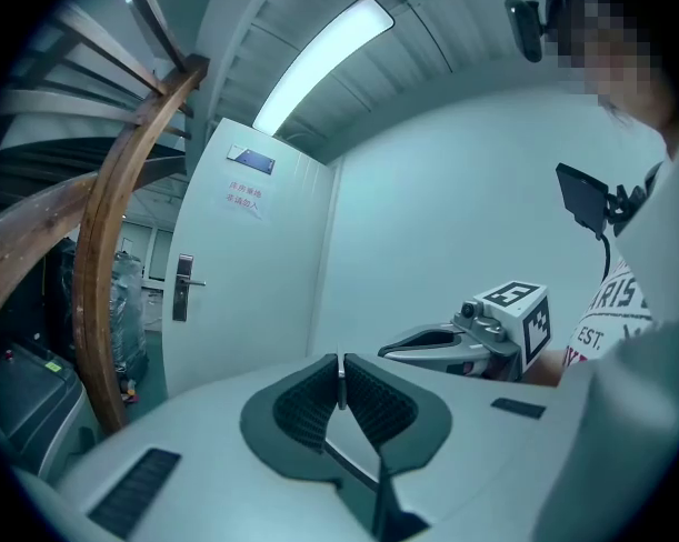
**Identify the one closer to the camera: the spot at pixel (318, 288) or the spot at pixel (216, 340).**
the spot at pixel (216, 340)

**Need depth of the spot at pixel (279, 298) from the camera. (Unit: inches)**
40.6 inches

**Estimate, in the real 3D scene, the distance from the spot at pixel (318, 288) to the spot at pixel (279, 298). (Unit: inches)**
11.1 inches

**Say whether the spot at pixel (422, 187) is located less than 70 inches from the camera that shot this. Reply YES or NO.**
YES

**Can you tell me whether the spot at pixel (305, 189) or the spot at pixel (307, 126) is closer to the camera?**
the spot at pixel (305, 189)

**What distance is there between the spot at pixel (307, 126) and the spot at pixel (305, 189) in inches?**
34.7 inches

